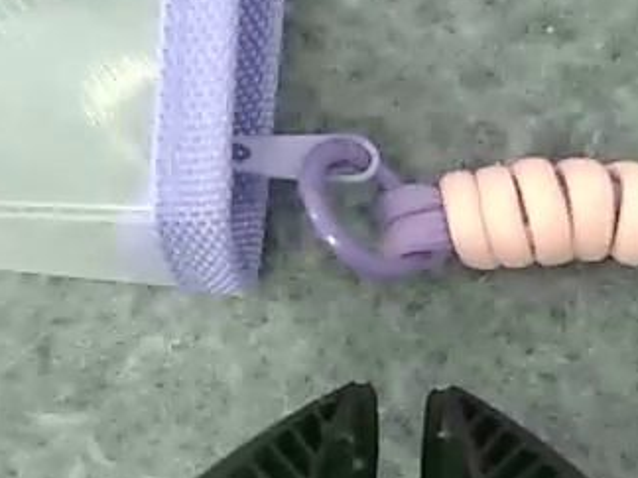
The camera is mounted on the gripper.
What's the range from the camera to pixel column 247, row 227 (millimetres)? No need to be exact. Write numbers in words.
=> One hundred thirty-seven millimetres
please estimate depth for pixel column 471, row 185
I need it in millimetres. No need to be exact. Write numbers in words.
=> One hundred thirty-four millimetres
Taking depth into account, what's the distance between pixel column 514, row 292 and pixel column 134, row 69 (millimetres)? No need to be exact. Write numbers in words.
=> Seventy-three millimetres
